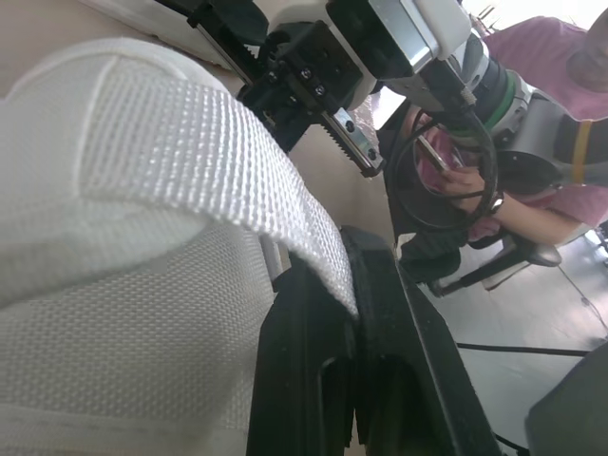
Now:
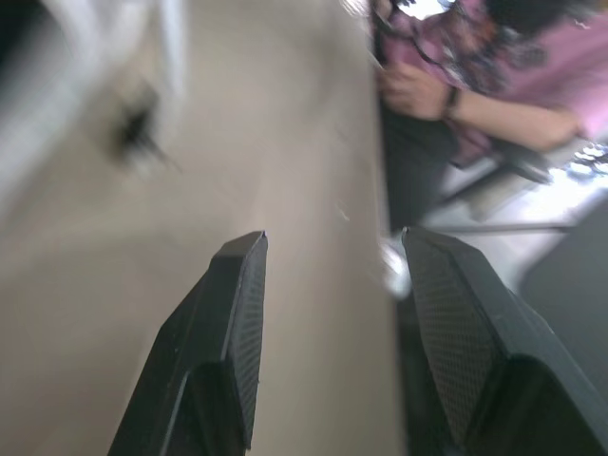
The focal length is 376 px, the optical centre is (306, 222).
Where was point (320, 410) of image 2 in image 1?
out of view
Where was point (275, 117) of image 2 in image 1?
hidden
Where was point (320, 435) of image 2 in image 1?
out of view
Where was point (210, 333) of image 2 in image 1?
on the gripper
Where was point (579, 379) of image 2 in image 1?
on the gripper
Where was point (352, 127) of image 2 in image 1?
hidden
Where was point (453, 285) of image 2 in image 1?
on the gripper
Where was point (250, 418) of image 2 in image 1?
on the gripper
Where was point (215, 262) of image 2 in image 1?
on the gripper
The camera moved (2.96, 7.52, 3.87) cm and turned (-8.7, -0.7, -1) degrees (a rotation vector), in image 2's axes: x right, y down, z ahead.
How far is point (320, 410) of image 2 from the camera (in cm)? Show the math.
Same point in image 1: out of view, so can't triangulate
Estimated depth ~ 11.2 cm
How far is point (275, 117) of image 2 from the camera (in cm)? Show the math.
Same point in image 1: hidden, so can't triangulate
Estimated depth ~ 17.0 cm
